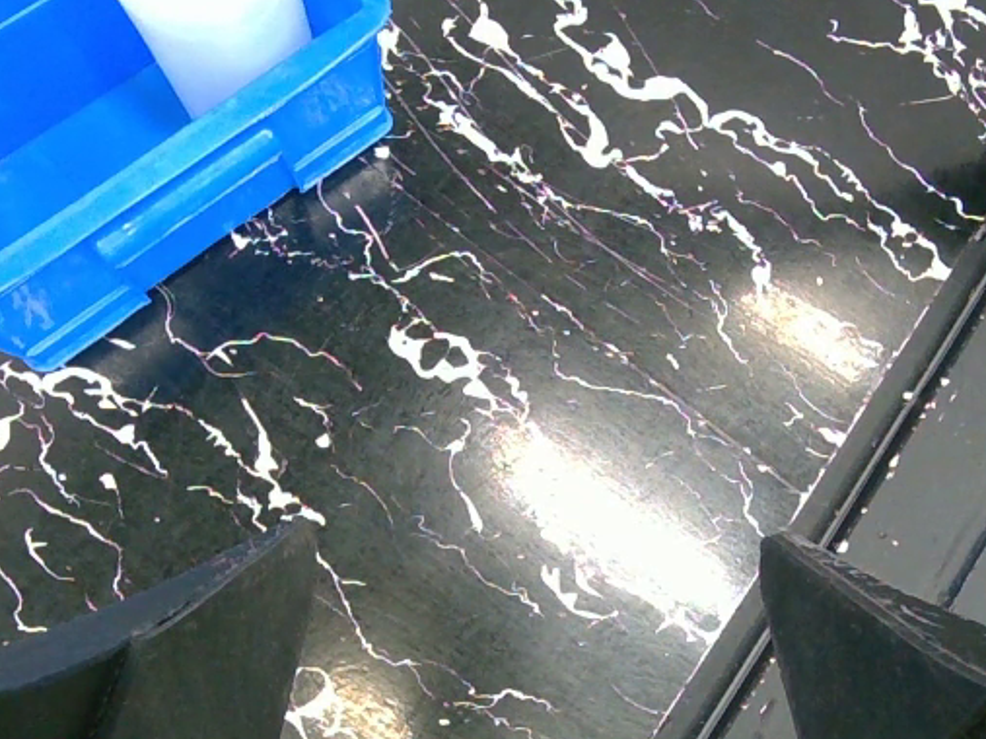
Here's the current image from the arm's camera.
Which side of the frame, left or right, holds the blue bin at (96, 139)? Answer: left
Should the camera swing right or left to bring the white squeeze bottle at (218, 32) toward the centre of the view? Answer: left
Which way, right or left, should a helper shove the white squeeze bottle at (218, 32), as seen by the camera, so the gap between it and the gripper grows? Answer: left
